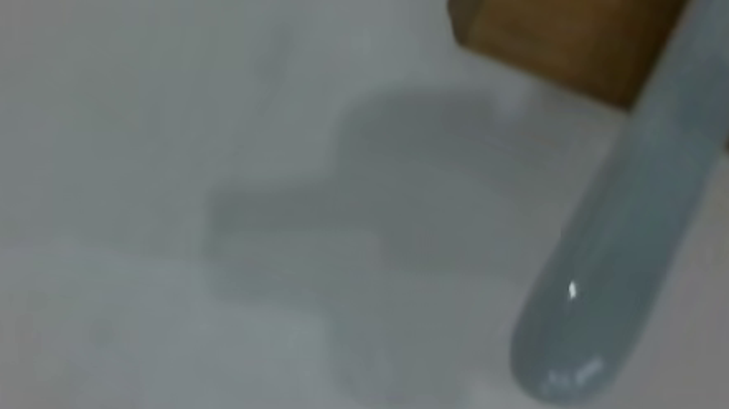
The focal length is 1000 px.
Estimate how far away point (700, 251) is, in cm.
17.3
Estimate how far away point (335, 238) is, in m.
0.181
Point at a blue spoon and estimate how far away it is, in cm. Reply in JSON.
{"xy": [640, 228], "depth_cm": 12.6}
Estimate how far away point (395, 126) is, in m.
0.172
